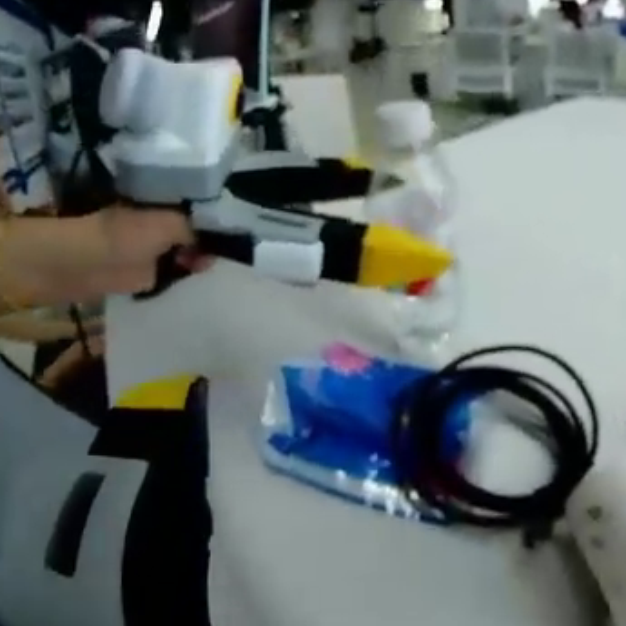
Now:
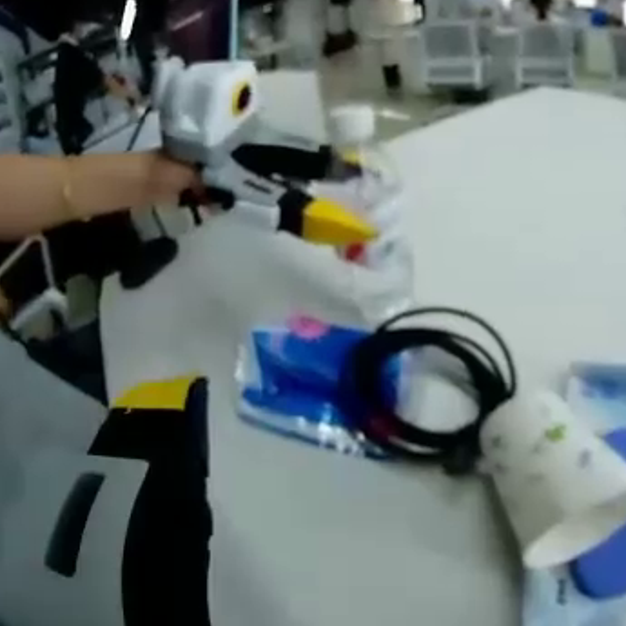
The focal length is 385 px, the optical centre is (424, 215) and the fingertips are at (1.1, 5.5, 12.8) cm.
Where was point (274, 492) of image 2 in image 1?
[311, 556]
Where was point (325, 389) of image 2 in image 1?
[370, 437]
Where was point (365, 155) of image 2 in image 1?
[426, 159]
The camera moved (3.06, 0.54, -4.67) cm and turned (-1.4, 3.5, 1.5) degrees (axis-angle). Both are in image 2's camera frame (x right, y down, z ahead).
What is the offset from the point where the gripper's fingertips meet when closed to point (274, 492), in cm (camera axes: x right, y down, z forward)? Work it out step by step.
Same point in image 1: (311, 556)
Lens distortion: too large to triangulate
Estimated depth ≈ 18.5 cm
Right of the camera ≈ -9.6 cm
Down from the camera ≈ 17.8 cm
Offset = (right, down, depth) − fingertips = (-9.6, 17.8, 18.5) − (1.1, 5.5, 12.8) = (-10.7, 12.3, 5.7) cm
Between the fingers? no
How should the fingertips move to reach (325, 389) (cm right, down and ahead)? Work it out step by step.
Same point in image 1: (370, 437)
Lens distortion: too large to triangulate
Estimated depth ≈ 24.7 cm
Right of the camera ≈ -7.0 cm
Down from the camera ≈ 12.4 cm
Offset = (right, down, depth) − fingertips = (-7.0, 12.4, 24.7) − (1.1, 5.5, 12.8) = (-8.1, 6.9, 11.9) cm
Between the fingers? no
